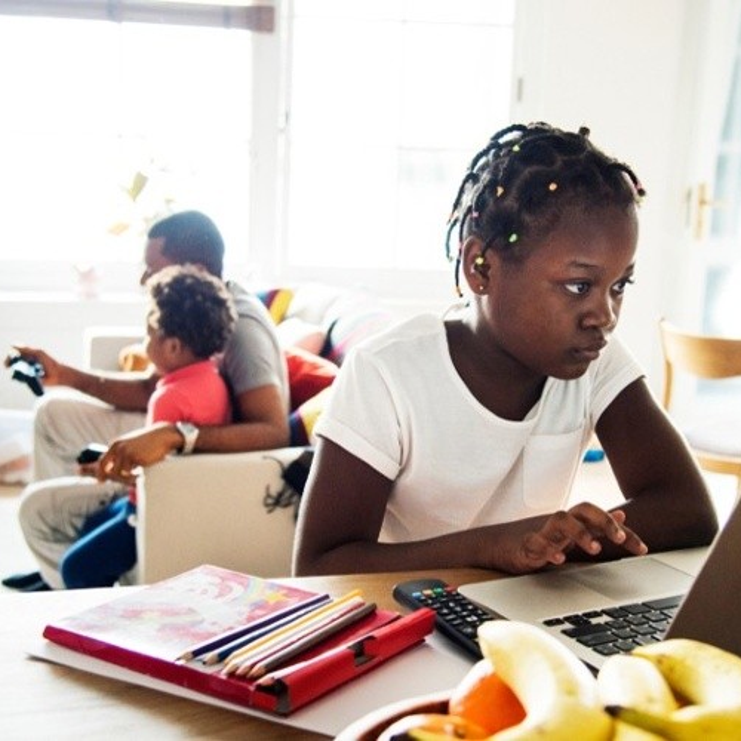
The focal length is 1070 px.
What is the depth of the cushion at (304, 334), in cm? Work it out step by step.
Edges: (275, 329), (325, 339)
Physical size parallel to the image plane ≈ 14.6 cm
Size in pixels = √((325 − 275)² + (339 − 329)²) = 51 px
Distance from the camera = focal length × physical size ÷ size in pixels = 1070 × 14.6 ÷ 51 = 306.3 cm
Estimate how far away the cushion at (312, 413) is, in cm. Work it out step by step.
Edges: (324, 388), (302, 446)
Physical size parallel to the image plane ≈ 13.2 cm
Size in pixels = √((324 − 302)² + (446 − 388)²) = 62 px
Distance from the camera = focal length × physical size ÷ size in pixels = 1070 × 13.2 ÷ 62 = 227.8 cm
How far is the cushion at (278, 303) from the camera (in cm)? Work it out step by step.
Edges: (258, 293), (294, 293)
Physical size parallel to the image plane ≈ 12.5 cm
Size in pixels = 294 − 258 = 36 px
Distance from the camera = focal length × physical size ÷ size in pixels = 1070 × 12.5 ÷ 36 = 371.5 cm
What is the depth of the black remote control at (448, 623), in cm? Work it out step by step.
Edges: (392, 594), (479, 645)
Physical size parallel to the image plane ≈ 8.6 cm
Size in pixels = √((479 − 392)² + (645 − 594)²) = 101 px
Distance from the camera = focal length × physical size ÷ size in pixels = 1070 × 8.6 ÷ 101 = 91.1 cm
